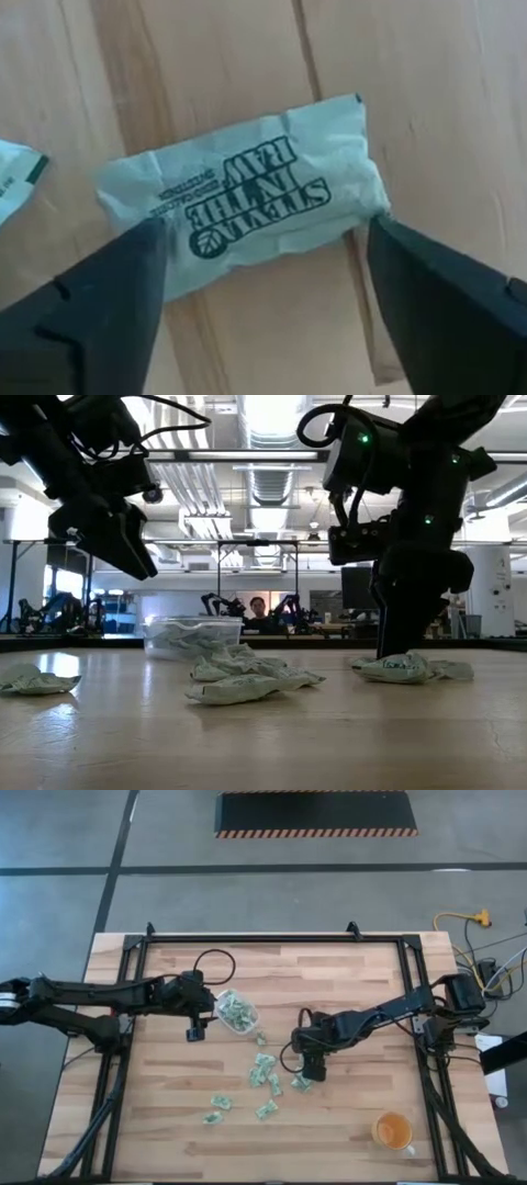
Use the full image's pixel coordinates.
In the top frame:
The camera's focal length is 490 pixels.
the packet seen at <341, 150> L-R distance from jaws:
12 millimeters to the right
